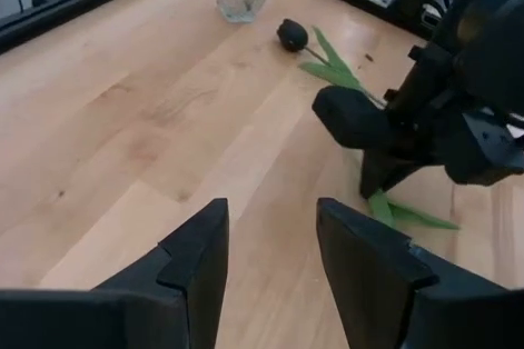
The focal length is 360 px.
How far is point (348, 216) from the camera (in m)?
0.090
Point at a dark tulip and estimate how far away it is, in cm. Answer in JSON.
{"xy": [292, 33], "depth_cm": 49.3}
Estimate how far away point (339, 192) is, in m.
0.363
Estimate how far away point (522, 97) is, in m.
0.206
